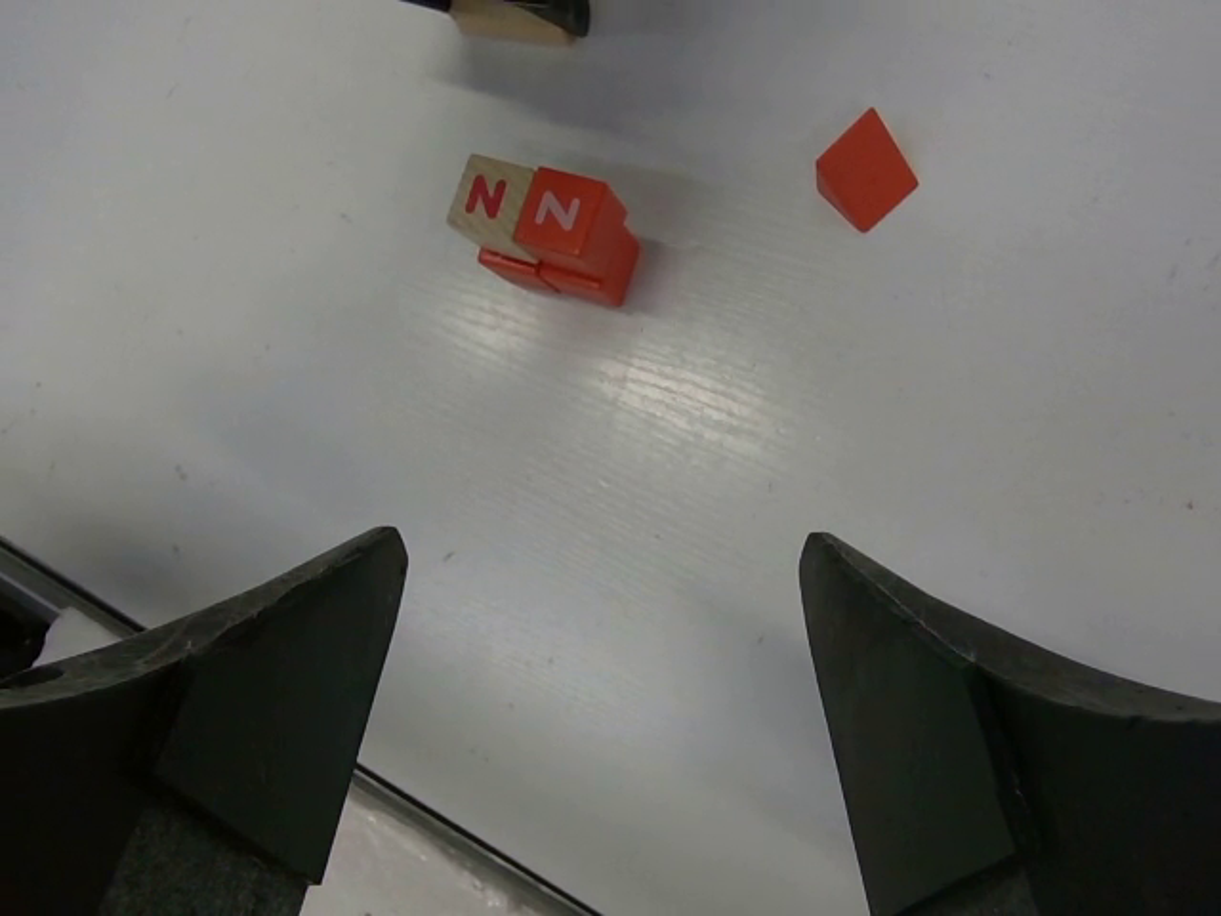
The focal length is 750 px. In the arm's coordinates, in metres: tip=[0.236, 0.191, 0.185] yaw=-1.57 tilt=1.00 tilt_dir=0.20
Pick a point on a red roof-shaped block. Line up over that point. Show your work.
Red roof-shaped block: pixel (869, 170)
Spot straight below the gripper: (739, 538)
Gap right in the image: about 0.055 m
Gap up in the image: about 0.144 m
Image right, in the arm's axes = (cos(yaw), sin(yaw)) = (cos(-1.57), sin(-1.57)) = (0.001, -1.000)
Image up, in the arm's axes = (-sin(yaw), cos(yaw)) = (1.000, 0.001)
Move = gap right * image right + gap up * image up = 0.055 * (0.001, -1.000) + 0.144 * (1.000, 0.001) = (0.144, -0.055) m
Goal = tip + move = (0.236, 0.191) + (0.144, -0.055) = (0.380, 0.136) m
Distance to move = sqrt(0.144^2 + (-0.055)^2) = 0.154 m
Lined up before the move (within 0.02 m)? 0.154 >= 0.02, so no
